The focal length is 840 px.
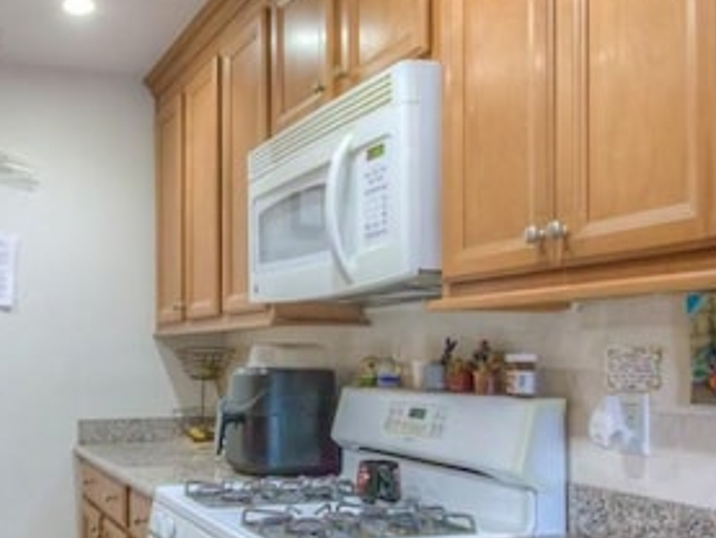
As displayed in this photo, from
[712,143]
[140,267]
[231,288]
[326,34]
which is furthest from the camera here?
[140,267]

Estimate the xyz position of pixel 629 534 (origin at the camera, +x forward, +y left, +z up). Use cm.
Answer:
(162, -49, -49)

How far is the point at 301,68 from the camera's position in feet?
7.54

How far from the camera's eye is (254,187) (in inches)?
93.0

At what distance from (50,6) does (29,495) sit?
1844 millimetres

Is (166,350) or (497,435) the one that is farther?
(166,350)

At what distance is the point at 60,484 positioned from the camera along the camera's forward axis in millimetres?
3233

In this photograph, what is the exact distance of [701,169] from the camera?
1188 millimetres

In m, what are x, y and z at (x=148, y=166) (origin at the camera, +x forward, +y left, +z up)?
(3.54, 0.90, 0.43)

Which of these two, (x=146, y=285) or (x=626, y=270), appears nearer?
(x=626, y=270)

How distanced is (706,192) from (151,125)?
9.12 feet

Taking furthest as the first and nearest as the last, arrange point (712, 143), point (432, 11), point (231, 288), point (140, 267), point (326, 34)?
point (140, 267) > point (231, 288) > point (326, 34) > point (432, 11) > point (712, 143)

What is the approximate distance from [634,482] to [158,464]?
1.62m

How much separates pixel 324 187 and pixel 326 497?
0.76 metres

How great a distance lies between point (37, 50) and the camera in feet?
10.4

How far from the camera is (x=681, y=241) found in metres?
1.21

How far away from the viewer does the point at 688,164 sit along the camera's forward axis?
1208mm

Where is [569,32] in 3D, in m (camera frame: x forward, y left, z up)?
(1.42, -0.32, 0.37)

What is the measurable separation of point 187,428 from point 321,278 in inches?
67.7

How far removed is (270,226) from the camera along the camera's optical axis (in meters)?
2.30

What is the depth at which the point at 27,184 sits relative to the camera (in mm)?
3288

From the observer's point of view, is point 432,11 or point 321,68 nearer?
point 432,11

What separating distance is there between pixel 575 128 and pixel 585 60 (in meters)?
0.10
